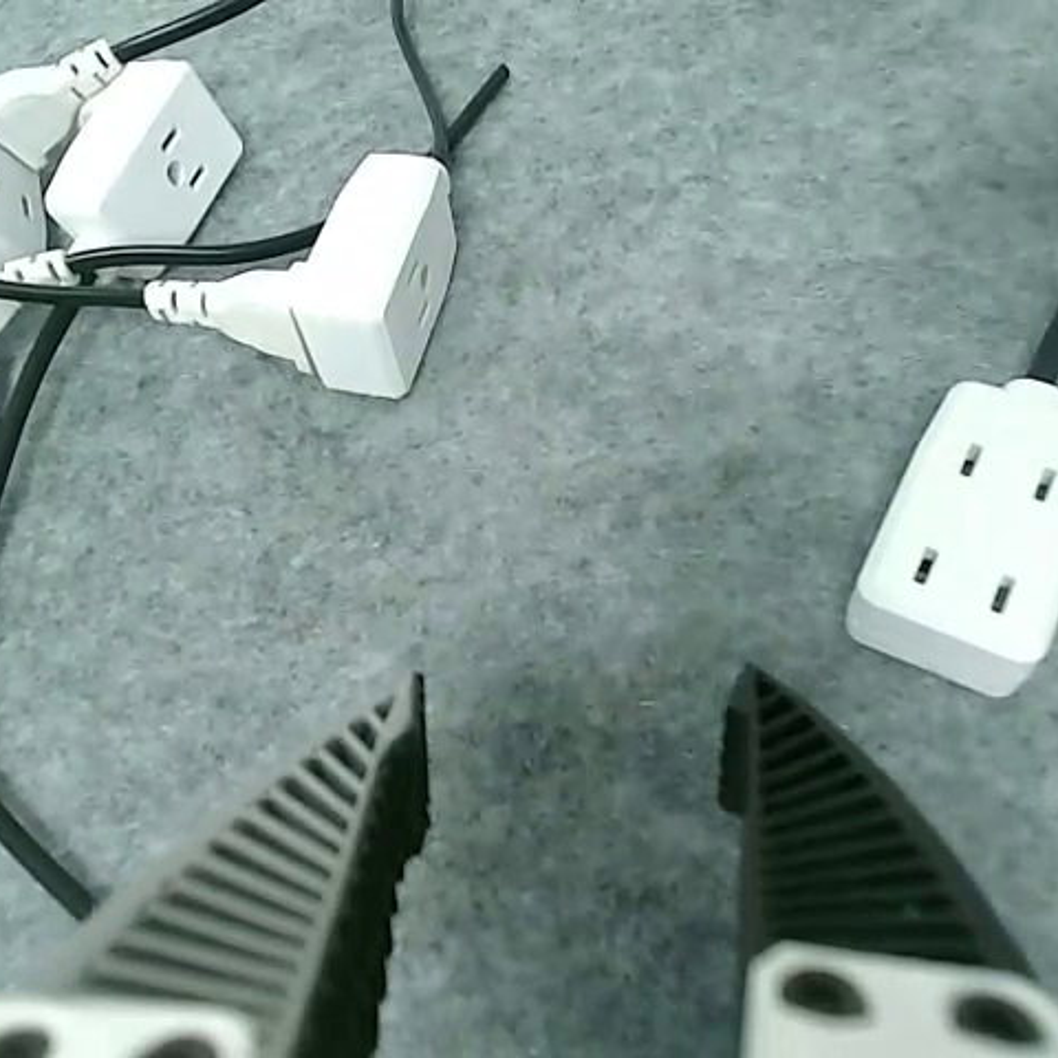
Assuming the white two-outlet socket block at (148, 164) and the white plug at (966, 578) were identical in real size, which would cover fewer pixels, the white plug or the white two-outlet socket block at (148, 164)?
the white two-outlet socket block

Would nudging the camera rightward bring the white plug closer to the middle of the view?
yes

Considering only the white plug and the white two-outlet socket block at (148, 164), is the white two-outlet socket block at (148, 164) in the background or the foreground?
the background

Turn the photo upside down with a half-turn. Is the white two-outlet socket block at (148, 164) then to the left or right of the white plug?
right

